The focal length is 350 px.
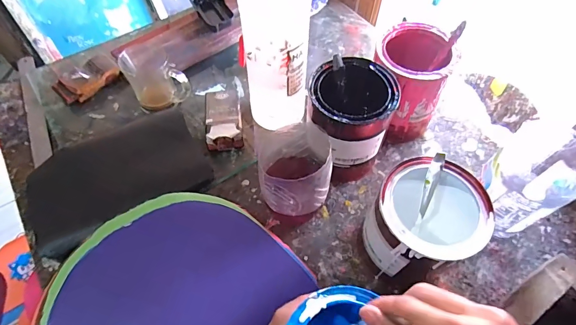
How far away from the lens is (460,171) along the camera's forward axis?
0.368 m

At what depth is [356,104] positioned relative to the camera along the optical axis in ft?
1.574

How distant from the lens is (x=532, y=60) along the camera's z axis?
1020 millimetres

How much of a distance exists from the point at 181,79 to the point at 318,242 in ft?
1.023

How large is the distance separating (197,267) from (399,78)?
0.357 metres

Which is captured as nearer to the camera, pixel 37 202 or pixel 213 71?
pixel 37 202

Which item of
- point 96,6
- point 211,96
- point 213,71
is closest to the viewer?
point 211,96

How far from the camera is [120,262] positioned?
0.442m

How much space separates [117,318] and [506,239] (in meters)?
0.509

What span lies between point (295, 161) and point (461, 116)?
0.304 meters

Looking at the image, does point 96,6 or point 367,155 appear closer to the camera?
point 367,155

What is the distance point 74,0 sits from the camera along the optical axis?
4.025ft

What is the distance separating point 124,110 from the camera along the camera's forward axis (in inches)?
22.83

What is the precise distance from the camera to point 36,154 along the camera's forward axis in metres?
0.534

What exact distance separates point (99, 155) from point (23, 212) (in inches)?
5.05

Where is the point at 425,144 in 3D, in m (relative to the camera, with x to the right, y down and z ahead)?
(0.216, -0.029, 0.552)

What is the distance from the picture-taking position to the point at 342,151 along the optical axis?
463mm

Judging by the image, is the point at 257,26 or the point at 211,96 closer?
the point at 257,26

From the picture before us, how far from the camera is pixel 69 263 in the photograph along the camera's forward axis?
421mm

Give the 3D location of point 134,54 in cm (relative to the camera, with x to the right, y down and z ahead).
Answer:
(-24.8, -17.4, 57.0)

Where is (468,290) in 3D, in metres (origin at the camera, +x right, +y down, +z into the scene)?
(0.225, 0.159, 0.440)

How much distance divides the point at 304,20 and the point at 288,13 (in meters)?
0.032

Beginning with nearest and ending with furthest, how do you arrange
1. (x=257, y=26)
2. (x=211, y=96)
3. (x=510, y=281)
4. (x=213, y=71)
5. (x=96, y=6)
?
(x=257, y=26)
(x=510, y=281)
(x=211, y=96)
(x=213, y=71)
(x=96, y=6)
